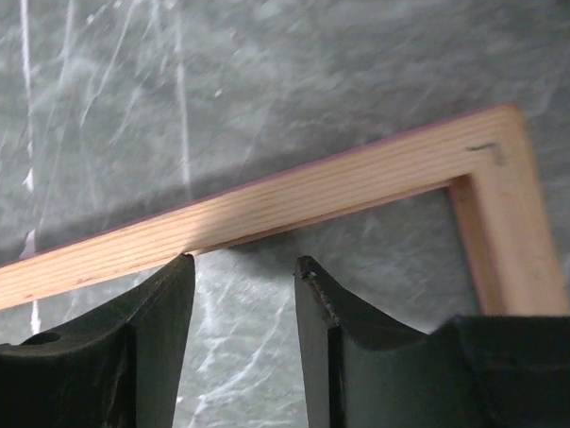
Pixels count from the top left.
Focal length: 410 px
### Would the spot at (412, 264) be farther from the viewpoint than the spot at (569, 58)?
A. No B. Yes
B

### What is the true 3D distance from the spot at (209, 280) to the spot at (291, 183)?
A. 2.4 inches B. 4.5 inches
A

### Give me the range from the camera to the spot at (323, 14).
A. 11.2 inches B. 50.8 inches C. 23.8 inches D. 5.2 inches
D

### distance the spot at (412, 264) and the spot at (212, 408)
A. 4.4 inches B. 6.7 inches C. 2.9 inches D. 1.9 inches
A

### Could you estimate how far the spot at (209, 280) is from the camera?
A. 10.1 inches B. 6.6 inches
B

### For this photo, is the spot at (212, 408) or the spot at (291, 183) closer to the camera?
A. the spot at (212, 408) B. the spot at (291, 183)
B

